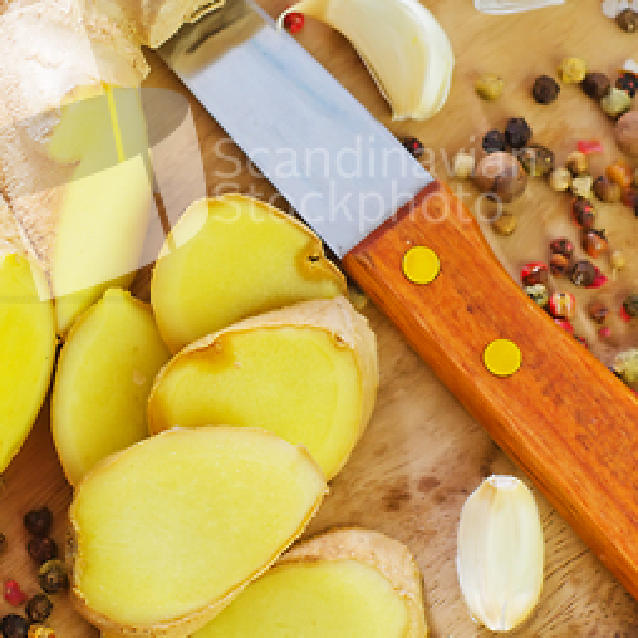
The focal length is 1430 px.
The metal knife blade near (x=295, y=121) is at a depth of 22.8 centimetres.
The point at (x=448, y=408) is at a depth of 22.6 centimetres.
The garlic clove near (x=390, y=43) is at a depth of 23.0 centimetres.
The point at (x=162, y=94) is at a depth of 23.4 centimetres.
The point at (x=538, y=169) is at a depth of 23.2 centimetres.
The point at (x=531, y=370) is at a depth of 21.7 centimetres.
